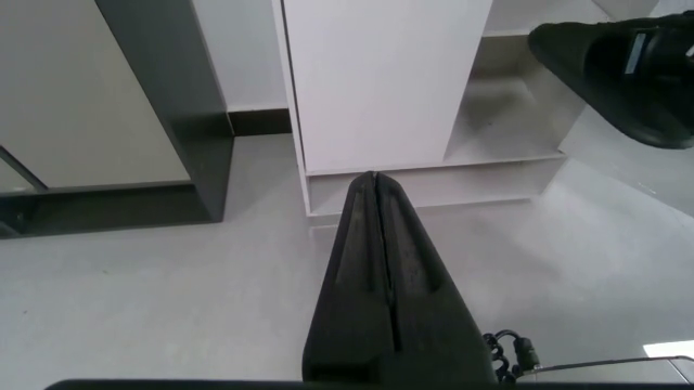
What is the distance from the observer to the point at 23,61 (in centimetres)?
44.4

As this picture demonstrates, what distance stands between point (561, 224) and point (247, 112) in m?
0.77

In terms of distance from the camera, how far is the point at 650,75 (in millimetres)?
386

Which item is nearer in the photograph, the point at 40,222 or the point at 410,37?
the point at 410,37

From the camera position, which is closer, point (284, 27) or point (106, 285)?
point (284, 27)

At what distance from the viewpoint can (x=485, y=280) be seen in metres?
0.69

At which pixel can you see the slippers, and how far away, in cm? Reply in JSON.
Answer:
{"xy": [622, 65], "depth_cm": 39.3}

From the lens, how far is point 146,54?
1.592ft

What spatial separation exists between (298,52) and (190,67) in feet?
0.96

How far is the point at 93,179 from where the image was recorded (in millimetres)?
615

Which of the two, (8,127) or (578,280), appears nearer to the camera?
(8,127)

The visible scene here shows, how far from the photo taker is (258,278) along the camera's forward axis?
0.69 meters

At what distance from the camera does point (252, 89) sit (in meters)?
0.84

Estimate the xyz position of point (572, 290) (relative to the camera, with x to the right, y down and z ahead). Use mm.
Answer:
(435, 176, 680)

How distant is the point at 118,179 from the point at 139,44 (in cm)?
26.2

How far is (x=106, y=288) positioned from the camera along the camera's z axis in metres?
0.68

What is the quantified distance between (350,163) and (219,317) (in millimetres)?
372

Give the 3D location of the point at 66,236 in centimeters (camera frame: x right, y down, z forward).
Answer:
(-59.6, 7.8, 74.1)
